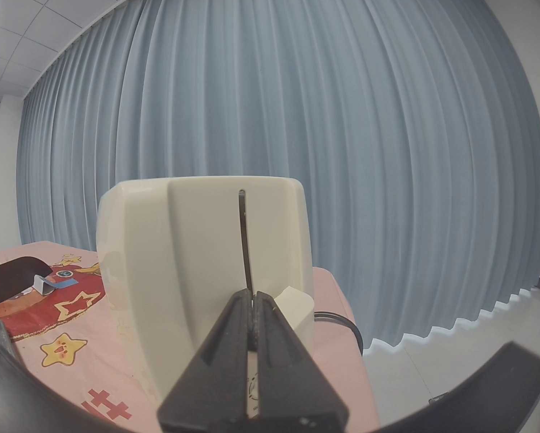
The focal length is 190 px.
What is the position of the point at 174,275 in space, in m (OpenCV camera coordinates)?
(-0.040, 0.026, 0.071)

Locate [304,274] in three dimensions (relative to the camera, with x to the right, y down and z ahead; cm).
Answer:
(2.1, 3.6, 11.3)

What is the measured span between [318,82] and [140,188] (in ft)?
3.165

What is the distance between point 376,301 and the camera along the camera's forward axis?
2.832 feet

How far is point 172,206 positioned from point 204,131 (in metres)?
0.892

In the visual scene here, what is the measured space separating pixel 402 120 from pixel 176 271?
3.394 feet

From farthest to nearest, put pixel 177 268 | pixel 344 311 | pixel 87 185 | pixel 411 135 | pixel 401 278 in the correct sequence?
pixel 87 185 > pixel 401 278 > pixel 411 135 > pixel 344 311 > pixel 177 268

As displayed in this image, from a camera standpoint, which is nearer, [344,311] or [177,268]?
[177,268]

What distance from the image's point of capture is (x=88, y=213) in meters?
1.024

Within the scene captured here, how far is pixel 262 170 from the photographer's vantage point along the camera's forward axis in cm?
84.5

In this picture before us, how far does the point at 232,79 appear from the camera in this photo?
795 millimetres

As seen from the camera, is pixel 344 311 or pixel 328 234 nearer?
pixel 344 311

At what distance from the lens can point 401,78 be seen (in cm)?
66.3

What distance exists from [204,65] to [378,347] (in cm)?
181.1

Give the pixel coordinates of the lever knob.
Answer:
(293, 305)

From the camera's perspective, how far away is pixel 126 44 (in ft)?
2.604

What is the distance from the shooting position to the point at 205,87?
0.787 m

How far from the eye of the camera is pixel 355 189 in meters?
0.800
